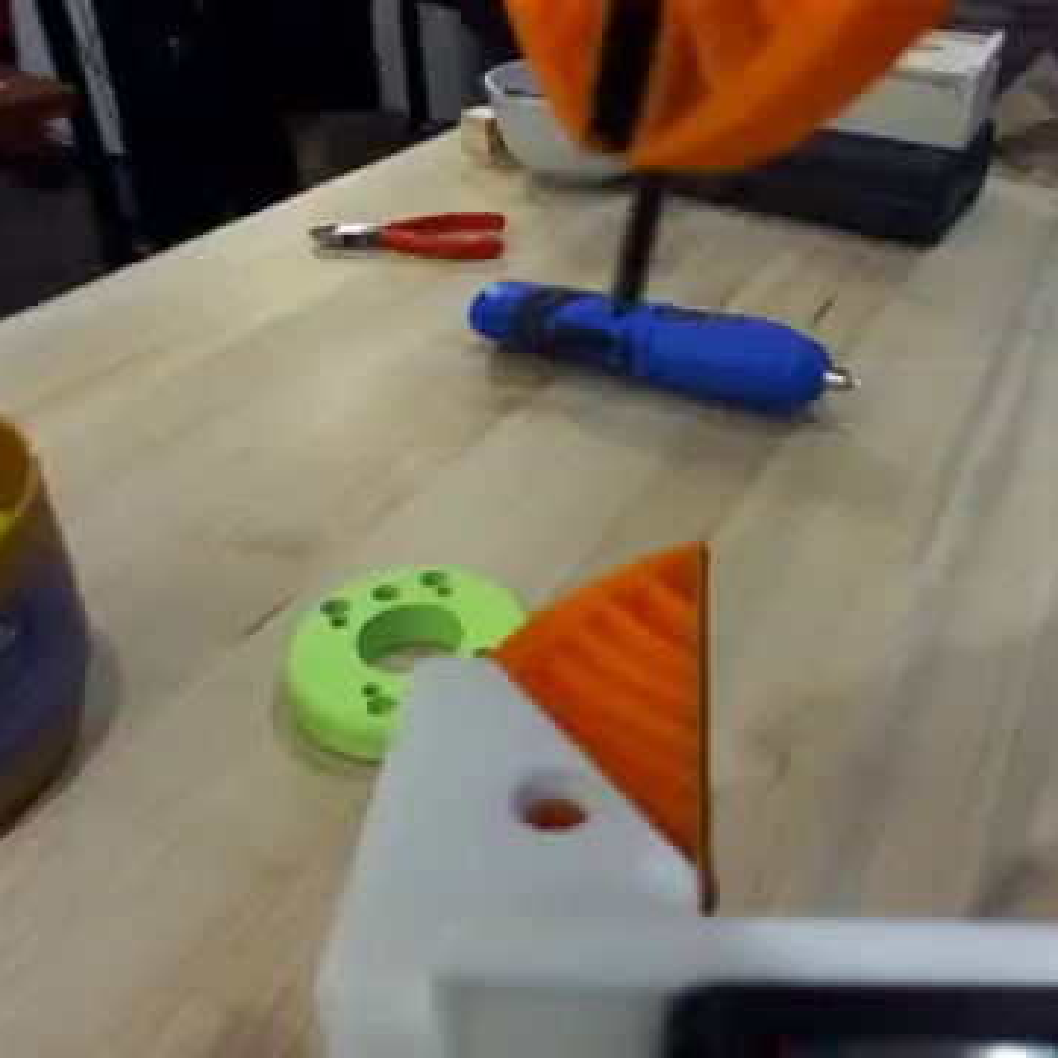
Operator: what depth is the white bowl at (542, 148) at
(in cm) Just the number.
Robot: 82.0
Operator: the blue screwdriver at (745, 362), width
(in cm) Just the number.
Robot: 4.2
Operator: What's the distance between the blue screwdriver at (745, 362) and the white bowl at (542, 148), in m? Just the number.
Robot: 0.370
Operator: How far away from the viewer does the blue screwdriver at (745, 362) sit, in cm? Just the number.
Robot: 55.0
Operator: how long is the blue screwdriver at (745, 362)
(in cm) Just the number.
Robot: 21.9
